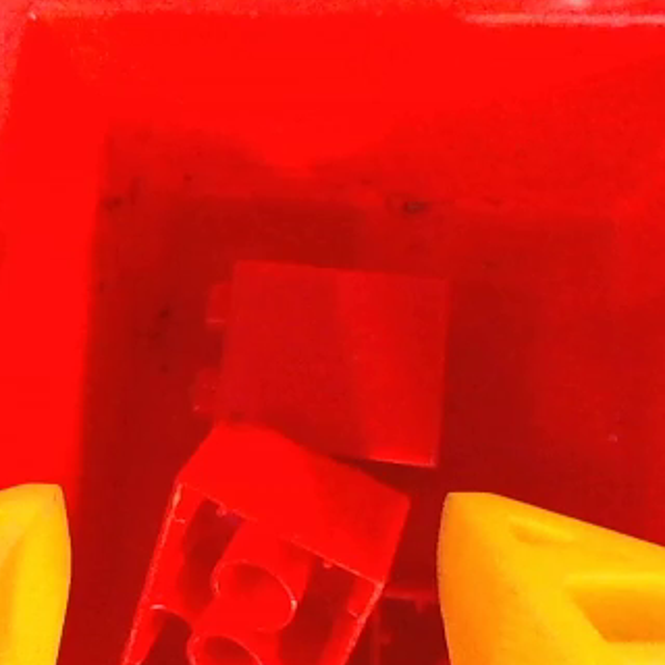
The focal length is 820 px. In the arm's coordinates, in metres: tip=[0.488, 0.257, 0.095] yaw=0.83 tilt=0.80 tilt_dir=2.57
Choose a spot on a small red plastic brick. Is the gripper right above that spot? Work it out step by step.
Small red plastic brick: at (279, 537)
Going straight down, the gripper lands at: (288, 529)
Error right in the picture ≈ -0.002 m
Error up in the picture ≈ -0.001 m
Picture right, in the arm's axes = (cos(yaw), sin(yaw)) = (cos(0.83), sin(0.83)) = (0.675, 0.738)
Picture up, in the arm's axes = (-sin(yaw), cos(yaw)) = (-0.738, 0.675)
Move = error right × picture right + error up × picture up = -0.002 × (0.675, 0.738) + (-0.001) × (-0.738, 0.675) = (-0.001, -0.002) m
Goal = tip + move = (0.488, 0.257) + (-0.001, -0.002) = (0.487, 0.255) m
Distance to move = √((-0.001)² + (-0.002)²) = 0.002 m
Lined up (within 0.02 m)? 0.002 < 0.02, so yes
